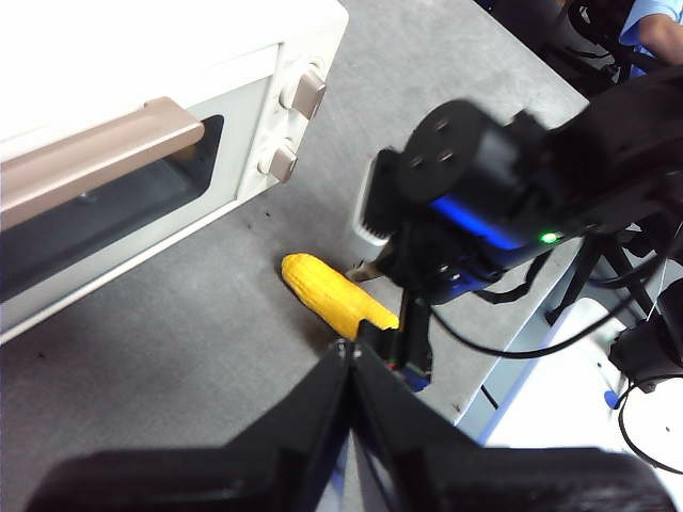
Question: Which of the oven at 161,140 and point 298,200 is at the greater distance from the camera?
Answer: I'd go with point 298,200.

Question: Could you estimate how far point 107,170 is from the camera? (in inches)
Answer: That's 8.3 inches.

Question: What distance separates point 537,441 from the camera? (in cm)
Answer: Approximately 44.6 centimetres.

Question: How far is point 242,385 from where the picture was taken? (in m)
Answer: Point 242,385 sits about 0.379 metres away.

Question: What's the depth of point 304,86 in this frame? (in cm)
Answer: Depth: 33.4 centimetres.

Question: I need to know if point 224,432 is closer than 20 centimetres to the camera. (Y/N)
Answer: N.

